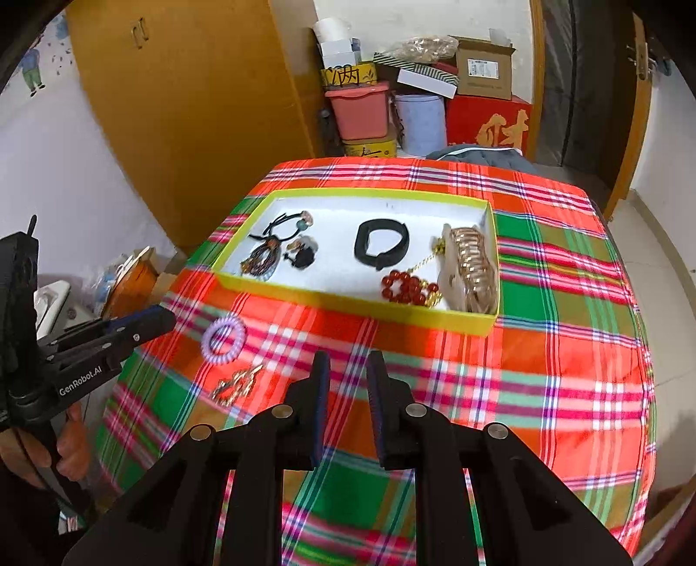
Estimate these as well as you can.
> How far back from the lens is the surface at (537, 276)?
222 millimeters.
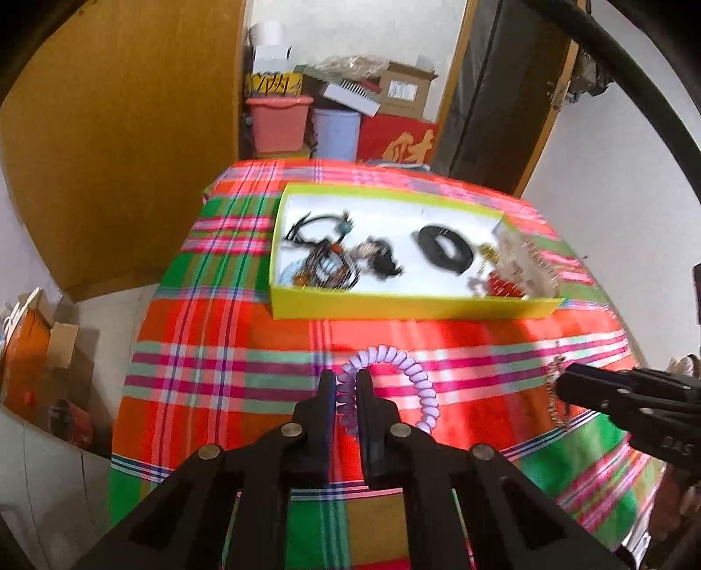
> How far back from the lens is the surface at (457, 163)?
1657 millimeters.
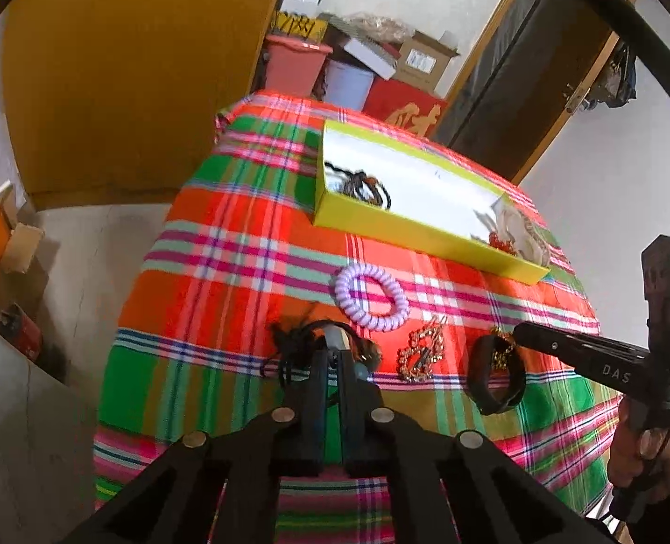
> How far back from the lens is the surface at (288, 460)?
62 millimeters.
